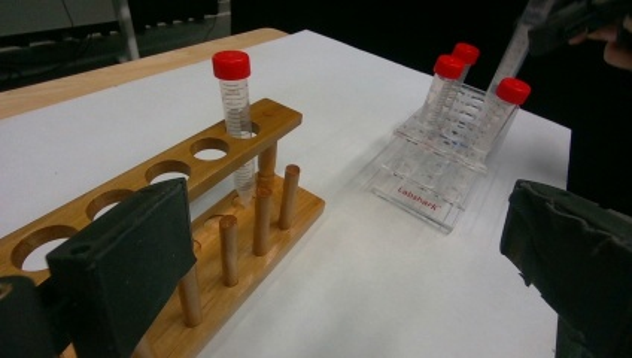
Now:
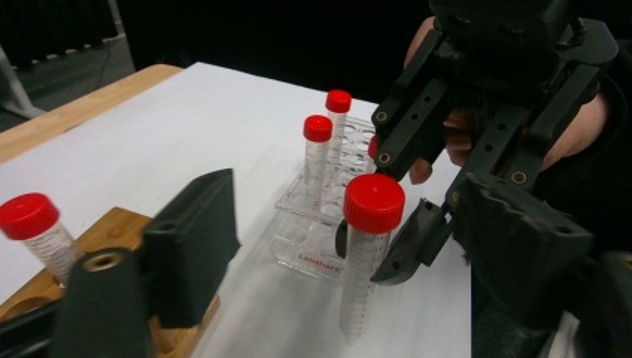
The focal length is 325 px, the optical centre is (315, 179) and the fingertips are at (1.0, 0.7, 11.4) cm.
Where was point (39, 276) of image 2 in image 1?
[217, 125]
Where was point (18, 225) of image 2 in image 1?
[225, 66]
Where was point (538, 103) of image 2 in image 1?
out of view
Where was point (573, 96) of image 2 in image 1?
out of view
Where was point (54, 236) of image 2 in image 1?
[244, 88]
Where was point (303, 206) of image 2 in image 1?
[419, 136]
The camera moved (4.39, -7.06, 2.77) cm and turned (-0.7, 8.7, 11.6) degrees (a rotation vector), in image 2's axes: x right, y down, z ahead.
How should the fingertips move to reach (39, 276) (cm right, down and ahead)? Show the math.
In image 1: (217, 125)
Lens distortion: small
Corrected for the turn = (217, 125) rotated by (0.7, -8.7, -11.6) degrees = (150, 145)
Shift in y = 145 - 276 = -131 px
Pixels from centre = 145 - 179 = -34 px
Depth = (focal length * move down - pixels from centre * move ahead) / shift = (325 * (-7.06) - (-34) * 2.77) / (-131) = (-2294.5 - (-94.18)) / (-131) = -2200.32 / (-131) = 16.8 cm
Right of the camera: about -14.5 cm
Down from the camera: about 5.1 cm
From the fingertips = (right, down, depth) - fingertips = (-14.5, 5.1, 16.8) - (1.0, 0.7, 11.4) = (-15.5, 4.4, 5.4) cm
Would the fingertips close on that exact spot? no
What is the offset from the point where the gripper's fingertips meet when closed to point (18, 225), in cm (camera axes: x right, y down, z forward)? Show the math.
In image 1: (225, 66)
Lens distortion: small
Corrected for the turn = (225, 66) rotated by (0.7, -8.7, -11.6) degrees = (146, 81)
Shift in y = 81 - 225 = -144 px
Pixels from centre = 81 - 179 = -98 px
Depth = (focal length * move down - pixels from centre * move ahead) / shift = (325 * (-7.06) - (-98) * 2.77) / (-144) = (-2294.5 - (-271.46)) / (-144) = -2023.04 / (-144) = 14.0 cm
Right of the camera: about -13.0 cm
Down from the camera: about 2.0 cm
From the fingertips = (right, down, depth) - fingertips = (-13.0, 2.0, 14.0) - (1.0, 0.7, 11.4) = (-14.0, 1.3, 2.6) cm
Would the fingertips close on that exact spot? no
